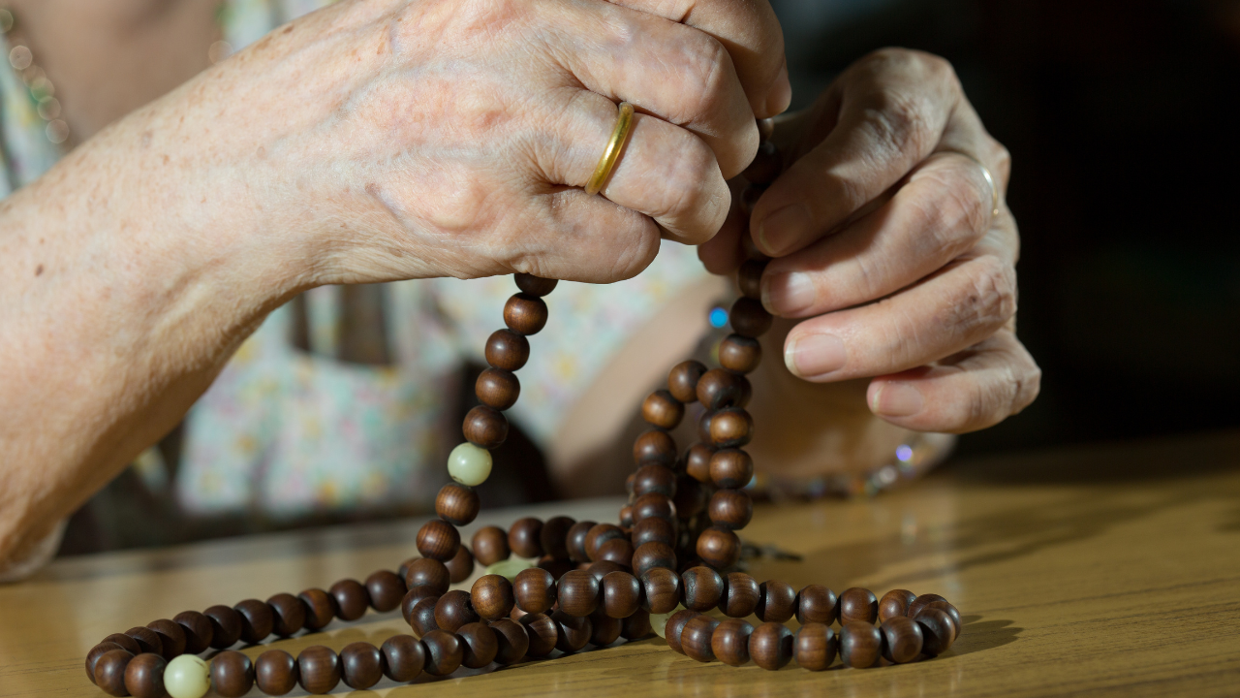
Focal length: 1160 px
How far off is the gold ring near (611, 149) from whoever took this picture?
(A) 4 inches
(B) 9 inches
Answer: (B) 9 inches
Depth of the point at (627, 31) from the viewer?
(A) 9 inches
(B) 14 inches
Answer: (A) 9 inches
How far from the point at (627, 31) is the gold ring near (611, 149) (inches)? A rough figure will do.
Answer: 1 inch
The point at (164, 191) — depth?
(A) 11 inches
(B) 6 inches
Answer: (A) 11 inches
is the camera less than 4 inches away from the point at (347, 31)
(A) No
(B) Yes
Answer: (A) No
